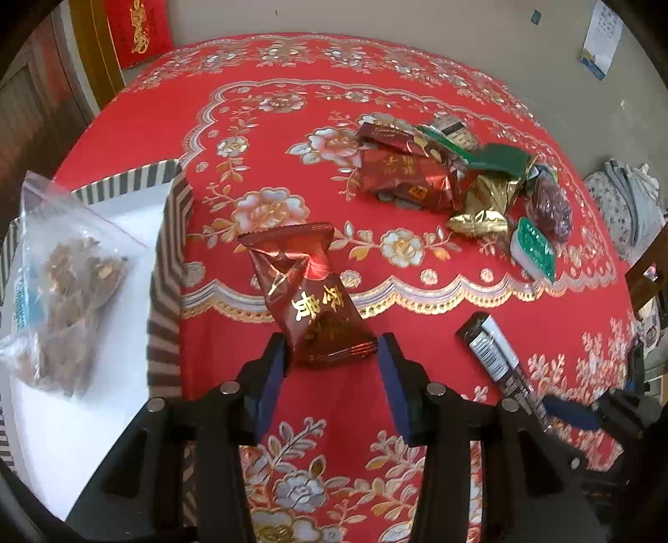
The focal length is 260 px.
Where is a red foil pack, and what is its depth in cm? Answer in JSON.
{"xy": [307, 298], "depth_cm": 10.8}
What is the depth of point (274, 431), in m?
0.109
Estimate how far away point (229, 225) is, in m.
0.150
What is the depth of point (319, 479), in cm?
10.0
